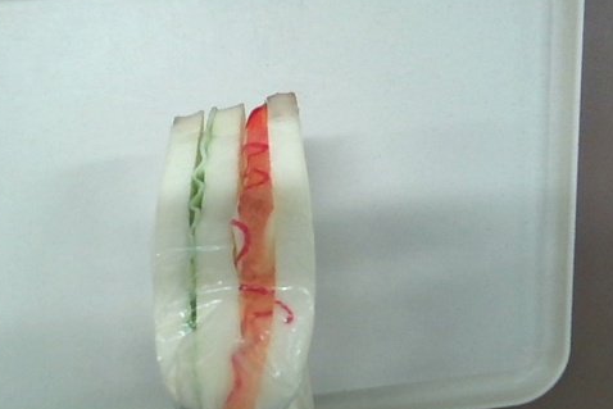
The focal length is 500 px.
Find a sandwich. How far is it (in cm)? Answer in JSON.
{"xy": [235, 298], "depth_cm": 13.0}
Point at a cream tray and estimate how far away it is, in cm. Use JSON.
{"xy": [462, 155], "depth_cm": 28.2}
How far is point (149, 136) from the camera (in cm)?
26.9
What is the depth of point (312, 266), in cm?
13.5
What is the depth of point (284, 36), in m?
0.262
